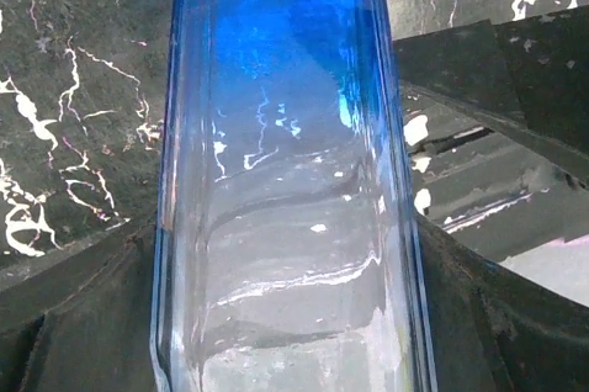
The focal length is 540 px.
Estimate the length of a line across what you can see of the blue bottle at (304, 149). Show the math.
Physical size ≈ 5.6 cm
Edge pixels: (162, 167), (402, 138)
Size in the image = √((402 − 162)² + (167 − 138)²) = 242 px
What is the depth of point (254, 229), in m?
0.118
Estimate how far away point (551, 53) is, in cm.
16.4
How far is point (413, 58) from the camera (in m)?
0.177
